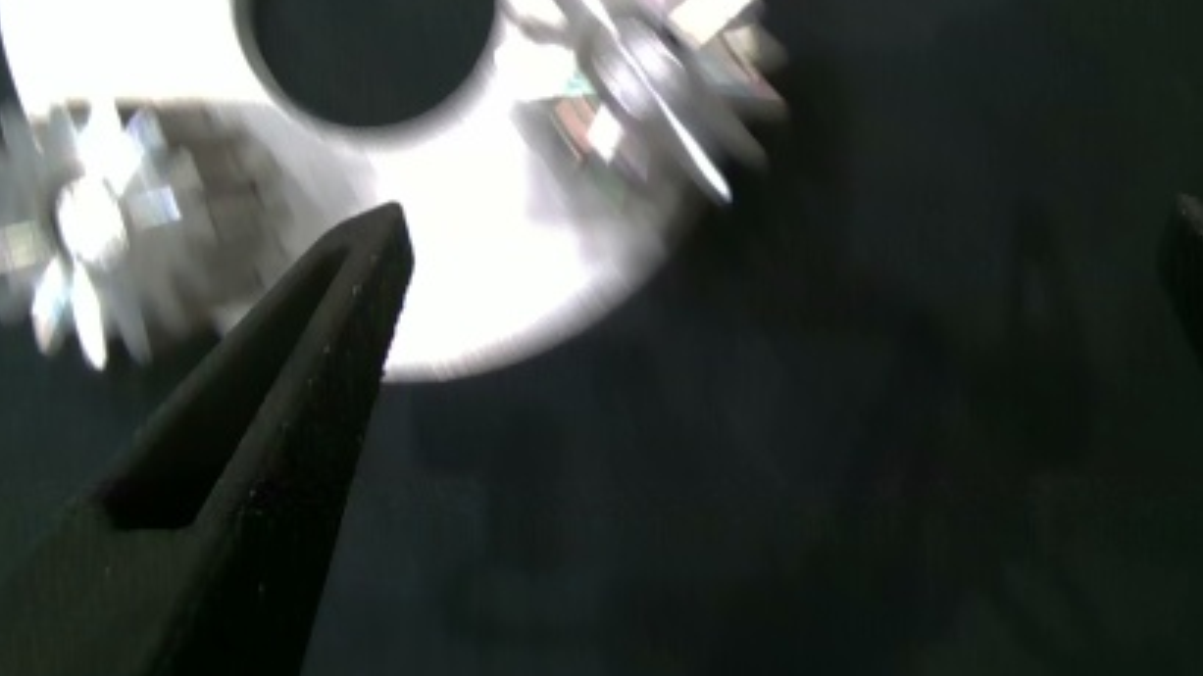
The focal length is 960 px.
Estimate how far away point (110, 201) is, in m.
0.149
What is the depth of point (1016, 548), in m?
0.194
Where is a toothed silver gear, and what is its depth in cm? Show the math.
Pixel: (116, 210)
Endpoints: (114, 104), (114, 336)
Size in the image = 336 - 104 = 232 px
Real size ~ 3.7 cm
Distance from the camera = focal length * real size / size in the image = 960 * 3.7 / 232 = 15.3 cm
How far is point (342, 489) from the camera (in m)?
0.101
